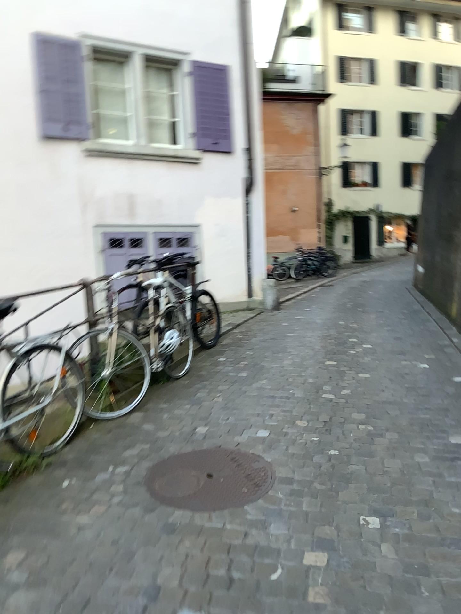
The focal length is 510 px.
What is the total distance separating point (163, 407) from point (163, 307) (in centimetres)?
107

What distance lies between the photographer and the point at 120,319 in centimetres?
453

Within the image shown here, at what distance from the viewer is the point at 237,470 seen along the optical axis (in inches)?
114

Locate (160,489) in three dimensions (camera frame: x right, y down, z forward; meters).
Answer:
(-0.36, 1.01, 2.71)

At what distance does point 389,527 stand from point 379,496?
0.87 ft

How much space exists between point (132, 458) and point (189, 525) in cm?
83

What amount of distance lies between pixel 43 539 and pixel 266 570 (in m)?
1.02

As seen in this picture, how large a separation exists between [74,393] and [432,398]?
2.59 metres

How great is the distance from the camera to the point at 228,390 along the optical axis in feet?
14.2

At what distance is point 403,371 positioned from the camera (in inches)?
177

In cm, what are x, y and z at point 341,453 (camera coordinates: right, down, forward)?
(66, 91, 302)

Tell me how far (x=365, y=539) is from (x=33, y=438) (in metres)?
1.97

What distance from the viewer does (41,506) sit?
260 cm

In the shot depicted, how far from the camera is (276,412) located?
3.74 metres

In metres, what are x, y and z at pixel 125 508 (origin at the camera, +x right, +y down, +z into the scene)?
(-0.52, 1.04, 2.54)

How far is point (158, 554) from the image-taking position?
2.16 meters

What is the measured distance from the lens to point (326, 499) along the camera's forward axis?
254 centimetres

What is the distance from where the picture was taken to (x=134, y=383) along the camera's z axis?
4.42m
